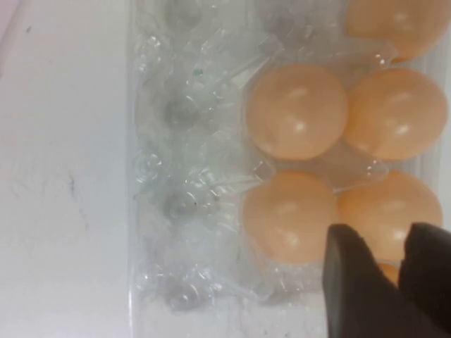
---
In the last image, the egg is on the right.
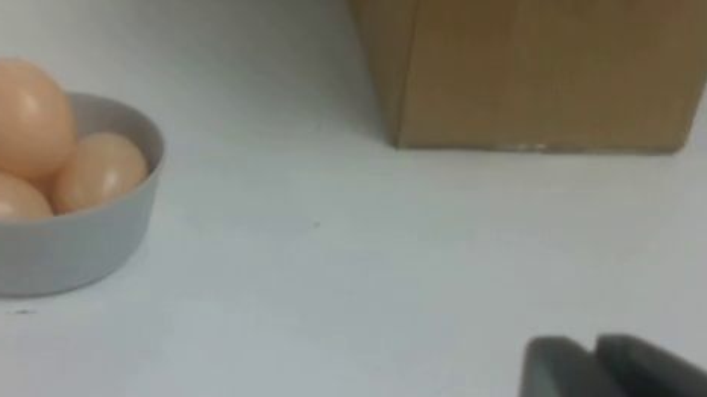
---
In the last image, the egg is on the left.
